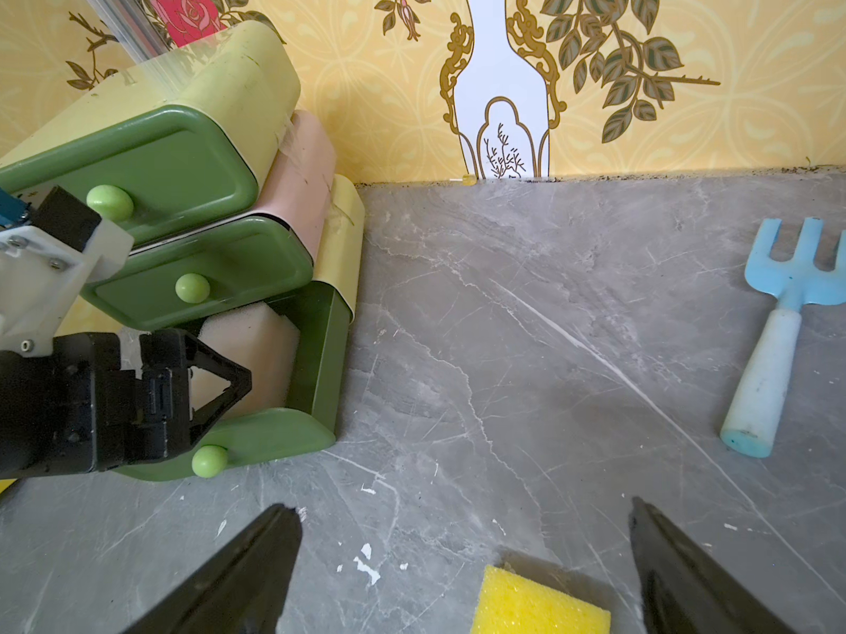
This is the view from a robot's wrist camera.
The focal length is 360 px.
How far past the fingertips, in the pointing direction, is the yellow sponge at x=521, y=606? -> 5.0 centimetres
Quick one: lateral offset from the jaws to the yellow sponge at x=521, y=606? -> Right by 3.7 centimetres
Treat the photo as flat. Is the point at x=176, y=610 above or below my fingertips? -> Below
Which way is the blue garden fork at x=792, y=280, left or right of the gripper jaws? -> Right
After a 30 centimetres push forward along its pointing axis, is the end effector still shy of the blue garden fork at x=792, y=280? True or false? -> False
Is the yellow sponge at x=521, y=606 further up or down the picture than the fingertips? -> Down
